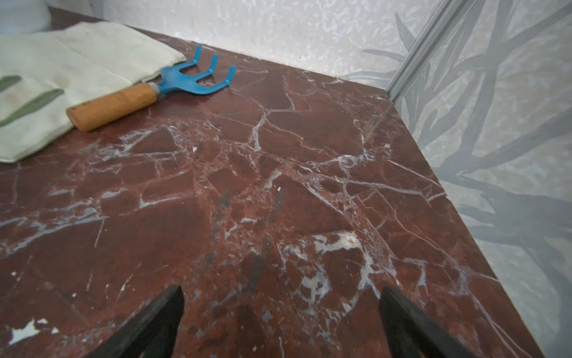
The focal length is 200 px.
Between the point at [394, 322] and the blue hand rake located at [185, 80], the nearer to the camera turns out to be the point at [394, 322].
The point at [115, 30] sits 12 in from the camera.
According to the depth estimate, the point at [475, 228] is 12 in from the camera.
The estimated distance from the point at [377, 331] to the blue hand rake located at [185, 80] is 13 in.
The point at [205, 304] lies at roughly 6 in from the camera.
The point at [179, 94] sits 11 in from the camera.
